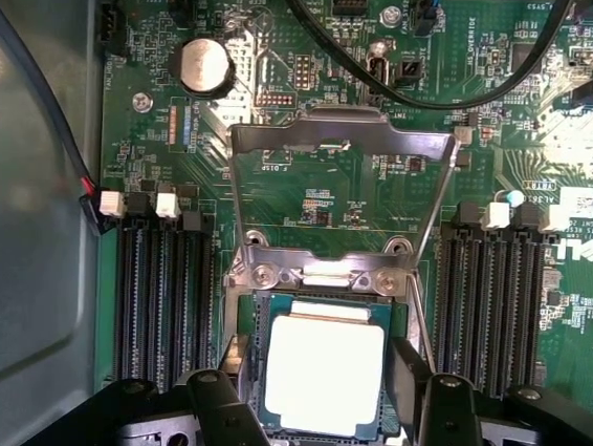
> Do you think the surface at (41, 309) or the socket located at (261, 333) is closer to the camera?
the surface at (41, 309)
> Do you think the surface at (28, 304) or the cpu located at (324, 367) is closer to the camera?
the surface at (28, 304)
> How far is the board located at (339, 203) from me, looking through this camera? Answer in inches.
approximately 6.3 in
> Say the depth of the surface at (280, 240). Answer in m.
approximately 0.161 m
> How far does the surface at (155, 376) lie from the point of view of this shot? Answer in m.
approximately 0.160 m
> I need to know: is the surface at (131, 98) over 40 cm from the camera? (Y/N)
N
